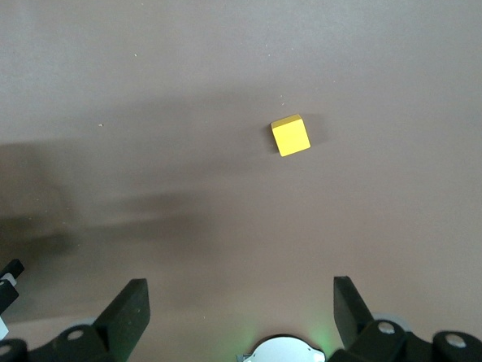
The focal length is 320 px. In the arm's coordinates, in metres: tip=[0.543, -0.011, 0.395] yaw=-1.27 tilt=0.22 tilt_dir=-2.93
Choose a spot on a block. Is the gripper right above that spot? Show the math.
Block: at (291, 135)
Spot straight below the gripper: (257, 126)
Gap right in the image ≈ 0.055 m
Gap up in the image ≈ -0.005 m
Image right, in the arm's axes = (cos(yaw), sin(yaw)) = (cos(-1.27), sin(-1.27)) = (0.296, -0.955)
Image up, in the arm's axes = (-sin(yaw), cos(yaw)) = (0.955, 0.296)
Move = gap right · image right + gap up · image up = 0.055 · (0.296, -0.955) + (-0.005) · (0.955, 0.296) = (0.012, -0.054) m
Target = tip + move = (0.543, -0.011) + (0.012, -0.054) = (0.555, -0.065) m
Distance to move = √(0.012² + (-0.054)²) = 0.055 m
Lined up (within 0.02 m)? 0.055 ≥ 0.02, so no
